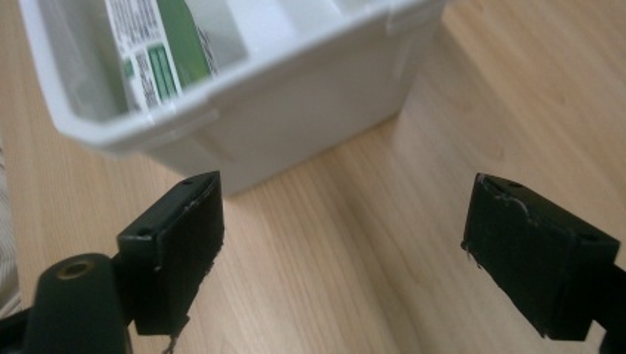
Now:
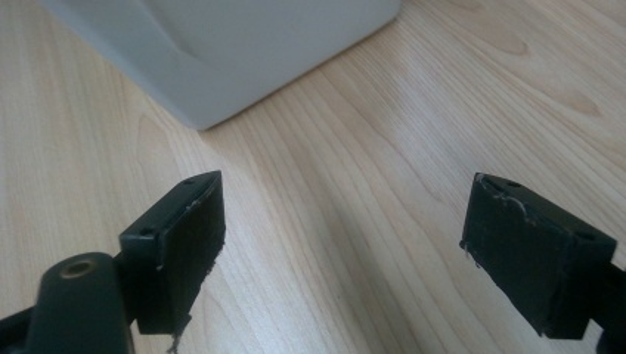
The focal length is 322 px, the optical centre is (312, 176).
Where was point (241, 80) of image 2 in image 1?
[265, 166]
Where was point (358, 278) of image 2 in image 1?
[348, 339]
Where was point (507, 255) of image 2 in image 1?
on the gripper
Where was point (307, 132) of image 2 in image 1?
[316, 206]
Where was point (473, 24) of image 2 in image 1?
[463, 124]
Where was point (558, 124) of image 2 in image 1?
hidden
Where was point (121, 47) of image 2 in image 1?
[180, 165]
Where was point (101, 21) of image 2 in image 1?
[170, 156]
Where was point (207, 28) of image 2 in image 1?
[248, 145]
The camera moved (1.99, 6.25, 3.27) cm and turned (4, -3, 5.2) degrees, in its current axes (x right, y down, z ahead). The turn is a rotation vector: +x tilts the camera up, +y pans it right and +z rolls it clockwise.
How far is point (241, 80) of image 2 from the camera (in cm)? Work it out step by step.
Same point in image 1: (265, 166)
Lens distortion: small
With the camera's turn undone = (265, 166) rotated by (-4, 3, -5.2) degrees = (282, 192)
Disparity in y = 192 - 80 = 112 px
Pixels from centre = 192 - 176 = 16 px
Depth = (focal length · move down - pixels from centre · move ahead) / disparity = (322 · 6.25 - 16 · 3.27) / 112 = (2012.5 - 52.32) / 112 = 1960.18 / 112 = 17.5 cm
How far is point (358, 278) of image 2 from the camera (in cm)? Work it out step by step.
Same point in image 1: (348, 339)
Lens distortion: small
With the camera's turn undone = (348, 339) rotated by (-4, 3, -5.2) degrees = (383, 365)
Disparity in y = 365 - 278 = 87 px
Pixels from centre = 365 - 176 = 189 px
Depth = (focal length · move down - pixels from centre · move ahead) / disparity = (322 · 6.25 - 189 · 3.27) / 87 = (2012.5 - 618.03) / 87 = 1394.47 / 87 = 16.0 cm
